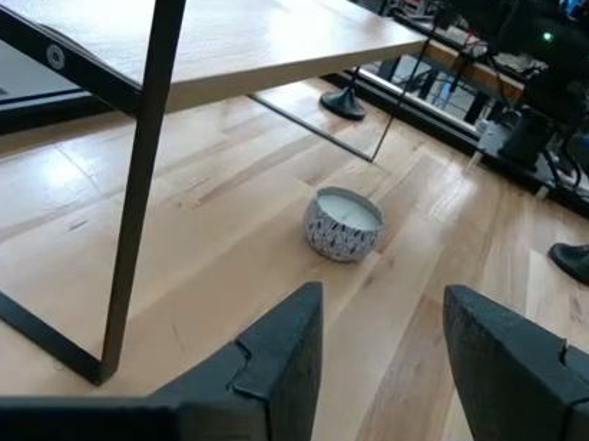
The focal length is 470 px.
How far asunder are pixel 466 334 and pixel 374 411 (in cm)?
19.0

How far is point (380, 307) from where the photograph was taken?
33.3cm

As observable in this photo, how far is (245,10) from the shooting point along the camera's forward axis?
27.7cm

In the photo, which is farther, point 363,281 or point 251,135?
point 251,135

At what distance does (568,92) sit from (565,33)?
0.328 ft

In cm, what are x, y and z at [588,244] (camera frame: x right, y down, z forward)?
(39.0, 3.1, 57.7)

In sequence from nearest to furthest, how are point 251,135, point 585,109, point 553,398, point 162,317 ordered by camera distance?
point 553,398 < point 162,317 < point 251,135 < point 585,109

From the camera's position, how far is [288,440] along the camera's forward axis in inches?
2.83

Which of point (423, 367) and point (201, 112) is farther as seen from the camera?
point (201, 112)

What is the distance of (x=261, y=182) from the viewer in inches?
16.75

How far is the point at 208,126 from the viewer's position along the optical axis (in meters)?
0.48

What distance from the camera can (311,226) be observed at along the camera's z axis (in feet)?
1.17

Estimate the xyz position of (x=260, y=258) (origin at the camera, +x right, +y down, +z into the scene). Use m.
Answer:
(-0.024, 0.027, 0.335)

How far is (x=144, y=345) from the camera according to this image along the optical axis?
24.7 centimetres

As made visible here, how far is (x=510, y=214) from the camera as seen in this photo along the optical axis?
1.865ft

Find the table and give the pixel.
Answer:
(297,27)

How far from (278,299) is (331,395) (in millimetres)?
75

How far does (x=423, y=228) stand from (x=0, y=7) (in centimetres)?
37.8
